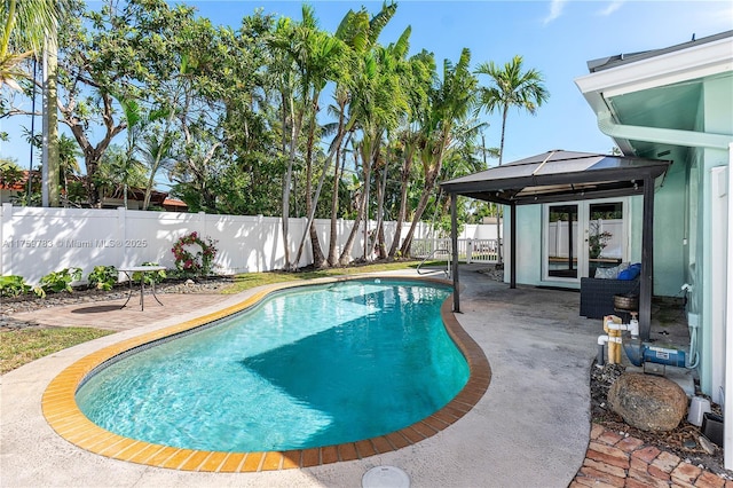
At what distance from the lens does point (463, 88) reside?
16.3m

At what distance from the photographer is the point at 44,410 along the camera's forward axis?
10.9 ft

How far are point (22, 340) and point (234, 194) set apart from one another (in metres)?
9.76

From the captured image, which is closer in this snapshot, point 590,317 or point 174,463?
point 174,463

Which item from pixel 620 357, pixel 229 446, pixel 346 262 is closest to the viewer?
pixel 229 446

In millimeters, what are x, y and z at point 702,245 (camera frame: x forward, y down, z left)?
(3713, 18, -3526)

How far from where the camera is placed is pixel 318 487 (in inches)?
90.0

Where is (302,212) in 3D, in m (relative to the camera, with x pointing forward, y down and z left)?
(19.45, -1.73, 3.49)

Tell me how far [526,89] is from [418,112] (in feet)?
15.1

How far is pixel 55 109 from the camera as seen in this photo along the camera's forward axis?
10156 mm

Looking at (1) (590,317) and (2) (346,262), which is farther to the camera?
(2) (346,262)

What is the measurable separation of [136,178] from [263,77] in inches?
256

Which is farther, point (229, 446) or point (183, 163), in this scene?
point (183, 163)

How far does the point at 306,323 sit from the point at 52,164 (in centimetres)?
886

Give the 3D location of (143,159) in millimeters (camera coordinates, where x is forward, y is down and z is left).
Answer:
(13906, -3307, 8752)

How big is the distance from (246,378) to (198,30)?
475 inches

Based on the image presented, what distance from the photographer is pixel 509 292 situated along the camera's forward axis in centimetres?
952

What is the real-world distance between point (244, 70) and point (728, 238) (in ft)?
47.2

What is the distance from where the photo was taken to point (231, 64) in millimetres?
12680

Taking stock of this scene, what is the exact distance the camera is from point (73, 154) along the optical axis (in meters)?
12.8

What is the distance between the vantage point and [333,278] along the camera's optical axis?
1270 cm

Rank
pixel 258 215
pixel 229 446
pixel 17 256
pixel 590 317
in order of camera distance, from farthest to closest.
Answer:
pixel 258 215 > pixel 17 256 > pixel 590 317 > pixel 229 446

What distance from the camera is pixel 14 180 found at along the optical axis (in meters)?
14.5
